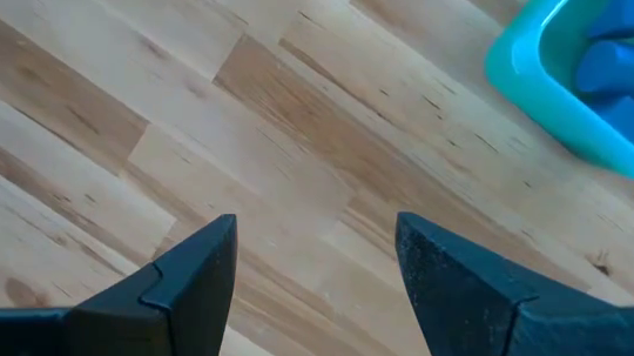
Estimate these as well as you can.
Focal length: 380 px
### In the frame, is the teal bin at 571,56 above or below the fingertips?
In the frame, the teal bin at 571,56 is above the fingertips.

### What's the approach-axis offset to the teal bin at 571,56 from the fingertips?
Something like 0.156 meters.

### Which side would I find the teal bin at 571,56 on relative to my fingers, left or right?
Easy: right.

